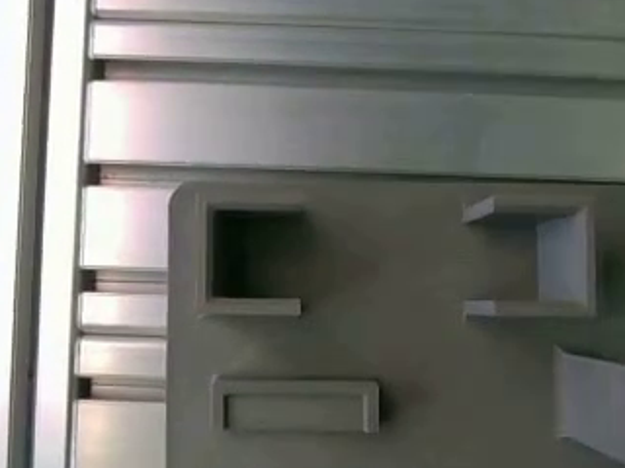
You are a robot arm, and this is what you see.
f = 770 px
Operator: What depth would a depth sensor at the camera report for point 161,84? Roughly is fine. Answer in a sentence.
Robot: The picture puts point 161,84 at a depth of 29 centimeters.
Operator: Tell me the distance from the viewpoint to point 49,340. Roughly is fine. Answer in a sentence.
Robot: From the lens, point 49,340 is about 28 centimeters away.
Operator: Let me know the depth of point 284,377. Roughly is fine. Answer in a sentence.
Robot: The camera depth at point 284,377 is 28 centimeters.
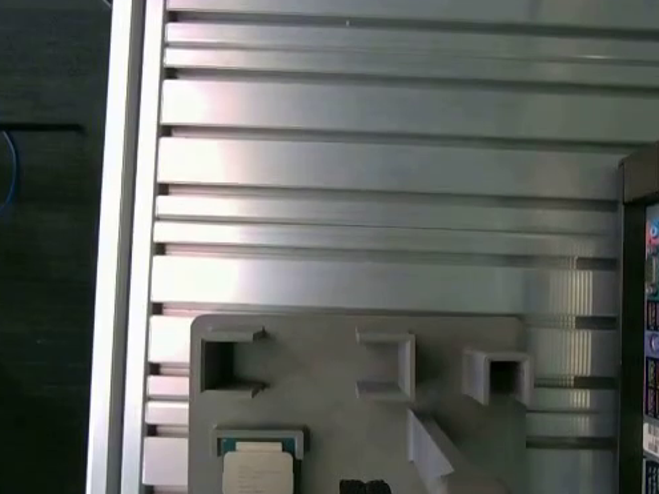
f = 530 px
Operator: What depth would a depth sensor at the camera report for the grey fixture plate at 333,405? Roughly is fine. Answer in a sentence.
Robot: The picture puts the grey fixture plate at 333,405 at a depth of 34 centimeters.
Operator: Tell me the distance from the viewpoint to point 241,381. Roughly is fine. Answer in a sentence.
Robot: From the lens, point 241,381 is about 34 centimeters away.
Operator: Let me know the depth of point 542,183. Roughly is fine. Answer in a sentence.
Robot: The camera depth at point 542,183 is 35 centimeters.
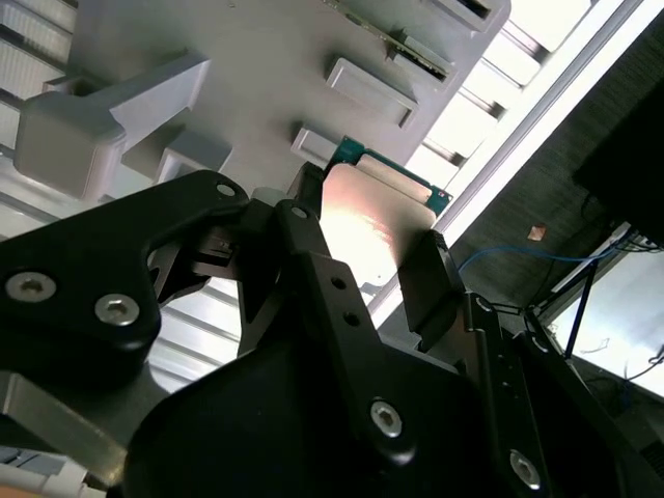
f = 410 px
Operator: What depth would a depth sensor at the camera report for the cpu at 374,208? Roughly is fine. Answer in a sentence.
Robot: The picture puts the cpu at 374,208 at a depth of 15 centimeters.
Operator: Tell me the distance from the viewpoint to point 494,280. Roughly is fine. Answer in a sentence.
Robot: From the lens, point 494,280 is about 138 centimeters away.
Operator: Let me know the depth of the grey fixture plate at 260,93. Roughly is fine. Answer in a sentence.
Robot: The camera depth at the grey fixture plate at 260,93 is 26 centimeters.
